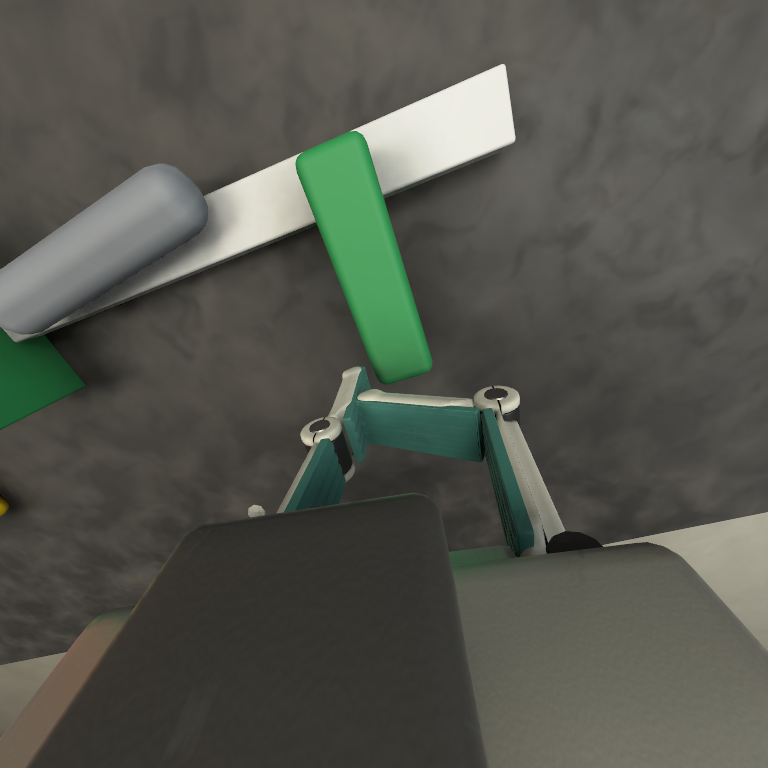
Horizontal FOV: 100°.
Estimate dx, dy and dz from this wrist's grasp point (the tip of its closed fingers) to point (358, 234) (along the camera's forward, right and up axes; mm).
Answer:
(-23, -16, 75)

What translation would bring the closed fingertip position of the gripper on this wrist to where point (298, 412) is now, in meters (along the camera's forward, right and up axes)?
(0.097, -0.076, -0.019)

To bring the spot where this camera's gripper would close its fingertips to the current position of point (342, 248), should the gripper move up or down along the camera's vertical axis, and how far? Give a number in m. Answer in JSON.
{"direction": "up", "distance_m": 0.070}

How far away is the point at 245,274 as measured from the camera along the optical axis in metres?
0.222

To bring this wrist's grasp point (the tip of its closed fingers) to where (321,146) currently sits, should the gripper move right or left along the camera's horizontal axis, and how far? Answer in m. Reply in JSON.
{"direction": "left", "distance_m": 0.030}

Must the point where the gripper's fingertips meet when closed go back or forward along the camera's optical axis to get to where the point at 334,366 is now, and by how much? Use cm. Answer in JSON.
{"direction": "forward", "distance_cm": 7.8}

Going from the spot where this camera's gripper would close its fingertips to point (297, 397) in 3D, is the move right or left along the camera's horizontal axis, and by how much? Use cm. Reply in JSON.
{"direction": "left", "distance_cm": 7.5}

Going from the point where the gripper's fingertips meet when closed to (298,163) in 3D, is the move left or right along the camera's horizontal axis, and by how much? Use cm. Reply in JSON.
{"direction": "left", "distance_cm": 4.1}

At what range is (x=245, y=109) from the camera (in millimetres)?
183

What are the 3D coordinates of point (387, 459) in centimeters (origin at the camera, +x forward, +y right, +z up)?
(28.9, 0.3, -6.9)

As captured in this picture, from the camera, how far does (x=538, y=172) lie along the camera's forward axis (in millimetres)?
193

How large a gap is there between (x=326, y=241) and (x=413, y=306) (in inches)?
2.09

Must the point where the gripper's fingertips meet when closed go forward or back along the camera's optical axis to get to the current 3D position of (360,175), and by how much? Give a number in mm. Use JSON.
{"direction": "back", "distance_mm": 33}

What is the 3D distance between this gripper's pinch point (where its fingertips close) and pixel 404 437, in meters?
0.037

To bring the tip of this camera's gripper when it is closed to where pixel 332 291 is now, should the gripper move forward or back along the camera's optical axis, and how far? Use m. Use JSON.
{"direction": "forward", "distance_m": 0.053}

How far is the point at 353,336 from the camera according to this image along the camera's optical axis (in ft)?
0.787

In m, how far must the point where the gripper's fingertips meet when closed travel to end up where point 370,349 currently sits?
0.027

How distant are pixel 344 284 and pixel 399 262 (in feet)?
0.097

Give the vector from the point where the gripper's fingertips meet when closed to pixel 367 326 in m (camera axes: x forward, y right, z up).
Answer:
(-0.004, -0.012, 0.036)

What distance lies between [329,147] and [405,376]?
0.113 meters
